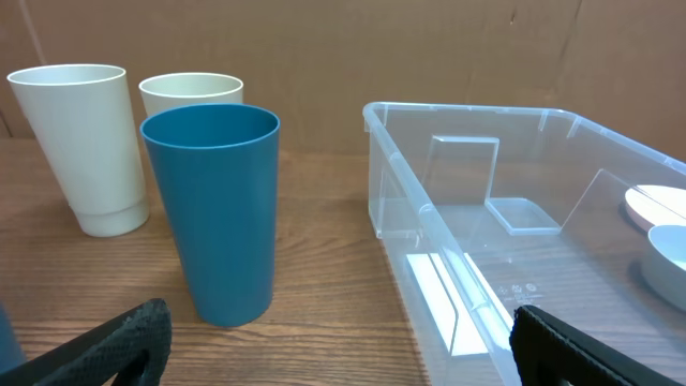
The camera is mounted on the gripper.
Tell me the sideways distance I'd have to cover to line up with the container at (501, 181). right by 0.206 m
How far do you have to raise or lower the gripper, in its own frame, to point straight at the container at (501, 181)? down by 0.114 m
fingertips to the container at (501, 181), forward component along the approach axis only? about 0.346 m
